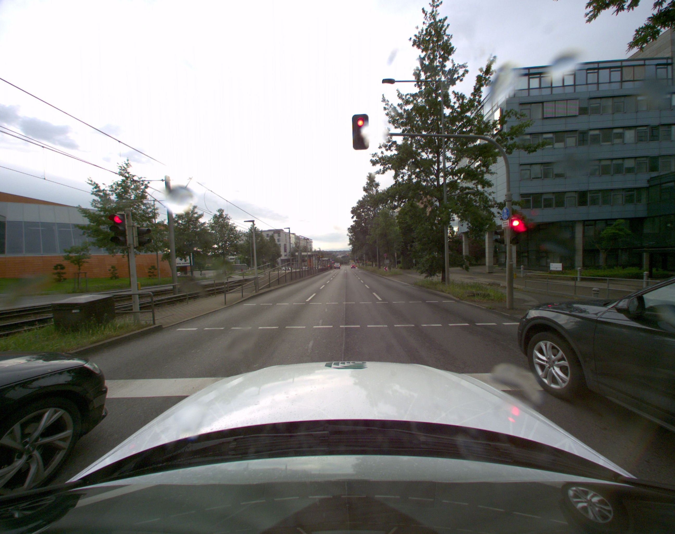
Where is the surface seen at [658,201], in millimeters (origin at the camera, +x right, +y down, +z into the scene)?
(34545, -6844, 27618)

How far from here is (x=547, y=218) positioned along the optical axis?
1147 inches

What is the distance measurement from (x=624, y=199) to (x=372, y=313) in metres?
38.2

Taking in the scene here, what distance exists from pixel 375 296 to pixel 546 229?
1361 inches

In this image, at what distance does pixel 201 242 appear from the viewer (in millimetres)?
43970

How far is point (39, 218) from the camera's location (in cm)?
3544

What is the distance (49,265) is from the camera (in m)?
35.1

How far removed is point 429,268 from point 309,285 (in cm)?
922

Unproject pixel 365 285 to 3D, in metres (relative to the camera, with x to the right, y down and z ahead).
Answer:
(1.79, 1.50, 19.48)

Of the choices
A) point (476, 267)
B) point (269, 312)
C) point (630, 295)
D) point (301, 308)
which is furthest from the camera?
point (476, 267)

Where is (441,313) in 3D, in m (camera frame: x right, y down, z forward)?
(3.12, 1.48, 7.95)

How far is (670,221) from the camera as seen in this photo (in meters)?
29.0

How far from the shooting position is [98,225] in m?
27.8

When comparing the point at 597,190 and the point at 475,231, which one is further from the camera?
the point at 597,190

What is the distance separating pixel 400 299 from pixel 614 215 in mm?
34144

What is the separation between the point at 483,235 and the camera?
1424 centimetres

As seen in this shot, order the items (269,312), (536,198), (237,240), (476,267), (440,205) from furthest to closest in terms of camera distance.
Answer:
(237,240) > (476,267) > (536,198) > (440,205) > (269,312)

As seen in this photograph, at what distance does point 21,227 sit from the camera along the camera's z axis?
39.3 m

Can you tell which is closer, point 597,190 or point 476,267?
point 597,190

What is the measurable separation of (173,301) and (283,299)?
18.1ft

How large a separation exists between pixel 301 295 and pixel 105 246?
90.1 ft

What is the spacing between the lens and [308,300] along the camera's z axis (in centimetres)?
1155

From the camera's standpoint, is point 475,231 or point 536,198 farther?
point 536,198
